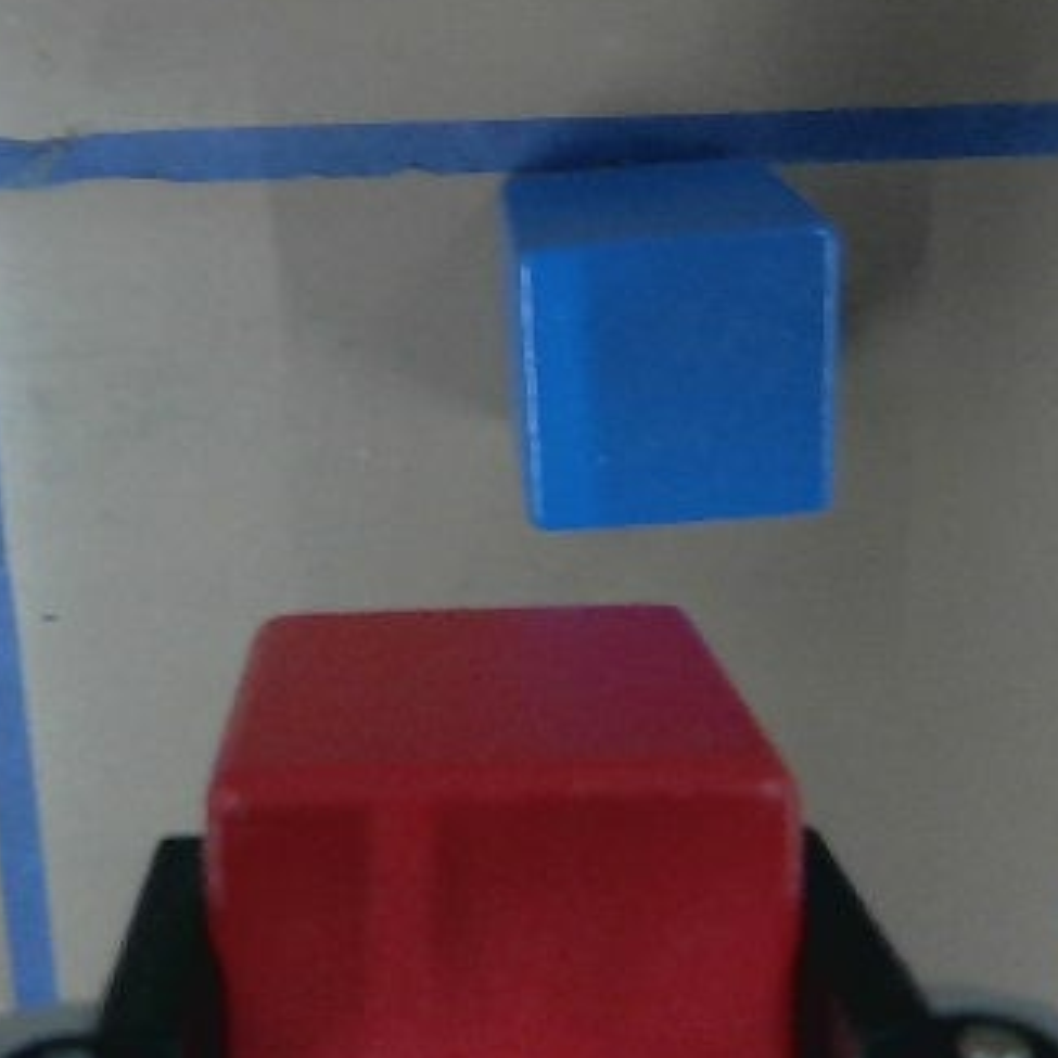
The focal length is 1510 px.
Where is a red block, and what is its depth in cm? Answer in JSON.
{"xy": [506, 841], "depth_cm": 13.1}
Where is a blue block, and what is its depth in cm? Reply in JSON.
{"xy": [672, 288], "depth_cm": 23.4}
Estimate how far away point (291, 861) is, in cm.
13.1
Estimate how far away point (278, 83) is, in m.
0.272
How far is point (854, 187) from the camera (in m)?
0.277
